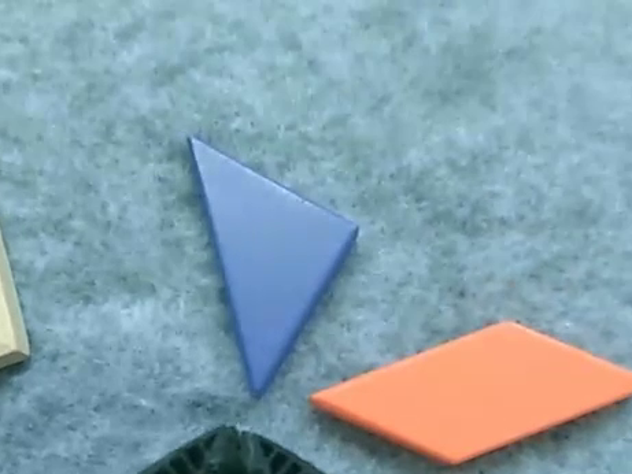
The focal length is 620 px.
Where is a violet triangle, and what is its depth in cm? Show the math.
Pixel: (270, 252)
Endpoints: (221, 268), (356, 234)
Apparent span = sqrt((356 - 221)**2 + (268 - 234)**2) = 139 px
True span ~ 3.4 cm
Depth = focal length * true span / apparent span = 620 * 3.4 / 139 = 15.2 cm
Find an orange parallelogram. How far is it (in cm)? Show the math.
Pixel: (481, 388)
Endpoints: (461, 337), (503, 447)
Apparent span = sqrt((503 - 461)**2 + (447 - 337)**2) = 118 px
True span ~ 2.7 cm
Depth = focal length * true span / apparent span = 620 * 2.7 / 118 = 14.2 cm
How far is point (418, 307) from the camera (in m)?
0.15
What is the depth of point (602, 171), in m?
0.16
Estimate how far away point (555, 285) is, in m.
0.16
